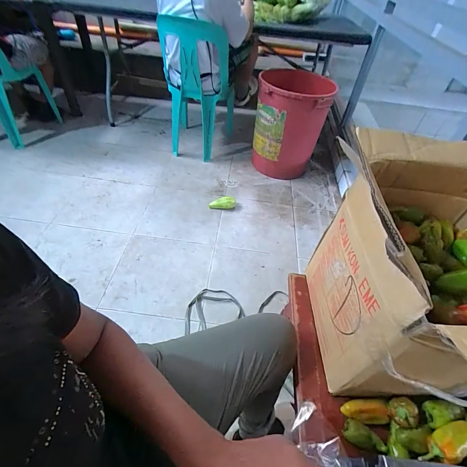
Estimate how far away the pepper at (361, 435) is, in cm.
50.3
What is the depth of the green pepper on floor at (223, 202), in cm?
156.4
